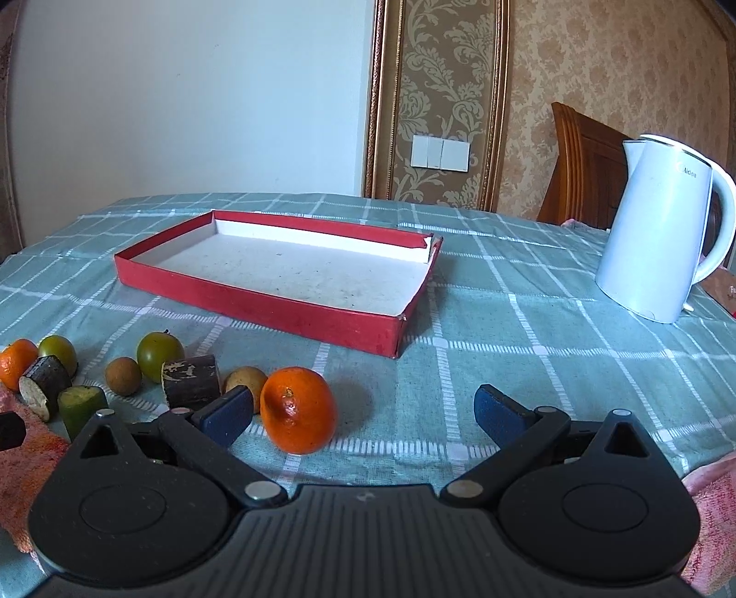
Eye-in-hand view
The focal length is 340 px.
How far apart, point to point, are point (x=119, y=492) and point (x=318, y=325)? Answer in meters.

0.206 meters

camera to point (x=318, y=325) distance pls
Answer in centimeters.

25.0 centimeters

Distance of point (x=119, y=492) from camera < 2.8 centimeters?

no

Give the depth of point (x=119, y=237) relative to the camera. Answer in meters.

0.453 meters

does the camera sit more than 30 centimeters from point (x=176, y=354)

no

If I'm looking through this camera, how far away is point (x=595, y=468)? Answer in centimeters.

5.4 centimeters

